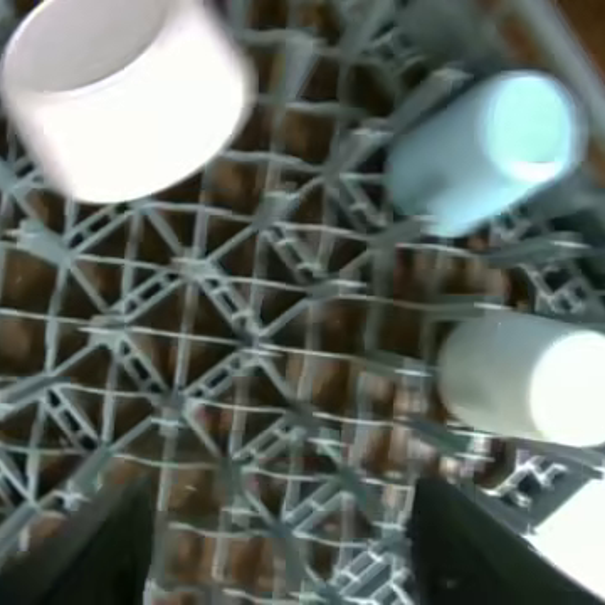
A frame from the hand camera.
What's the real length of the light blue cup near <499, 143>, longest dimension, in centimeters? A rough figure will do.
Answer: 11 centimeters
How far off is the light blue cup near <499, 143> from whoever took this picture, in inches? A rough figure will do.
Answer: 10 inches
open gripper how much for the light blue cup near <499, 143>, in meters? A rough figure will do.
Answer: 0.06 meters
